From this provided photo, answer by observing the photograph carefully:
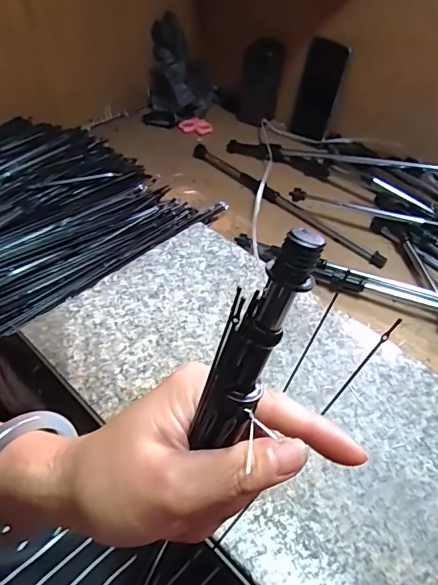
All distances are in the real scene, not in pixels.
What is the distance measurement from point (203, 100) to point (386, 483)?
752 mm

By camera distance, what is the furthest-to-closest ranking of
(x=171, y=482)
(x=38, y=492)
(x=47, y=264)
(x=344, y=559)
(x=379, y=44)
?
(x=379, y=44)
(x=47, y=264)
(x=344, y=559)
(x=38, y=492)
(x=171, y=482)

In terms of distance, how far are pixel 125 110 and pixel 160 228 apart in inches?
15.72

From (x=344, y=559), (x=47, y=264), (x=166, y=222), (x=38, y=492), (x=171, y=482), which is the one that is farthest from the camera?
(x=166, y=222)

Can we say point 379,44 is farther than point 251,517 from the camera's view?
Yes

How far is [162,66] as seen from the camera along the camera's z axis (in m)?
0.780

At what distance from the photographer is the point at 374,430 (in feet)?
1.264

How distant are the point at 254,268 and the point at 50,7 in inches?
19.73

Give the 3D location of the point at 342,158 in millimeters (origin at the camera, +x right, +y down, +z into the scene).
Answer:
(196, -212, 694)

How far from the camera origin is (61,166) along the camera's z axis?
581 millimetres

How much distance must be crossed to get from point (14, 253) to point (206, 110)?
1.670 ft

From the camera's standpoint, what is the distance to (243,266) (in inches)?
20.63

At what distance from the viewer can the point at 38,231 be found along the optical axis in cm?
53.6

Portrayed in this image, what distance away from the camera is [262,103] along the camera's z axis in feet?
2.624

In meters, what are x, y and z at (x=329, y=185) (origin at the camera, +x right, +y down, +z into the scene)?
(0.175, -0.169, 0.692)

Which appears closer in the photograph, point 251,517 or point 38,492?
point 38,492

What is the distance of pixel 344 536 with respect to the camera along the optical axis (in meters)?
0.325

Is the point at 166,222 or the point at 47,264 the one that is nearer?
the point at 47,264

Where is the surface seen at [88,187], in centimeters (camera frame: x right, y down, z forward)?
(-17.4, -13.9, 58.1)

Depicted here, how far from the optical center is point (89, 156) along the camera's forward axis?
60.0 cm

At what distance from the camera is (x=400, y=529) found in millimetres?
329

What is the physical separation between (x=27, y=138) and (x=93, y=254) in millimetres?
229

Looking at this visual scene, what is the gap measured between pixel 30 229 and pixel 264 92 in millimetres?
490
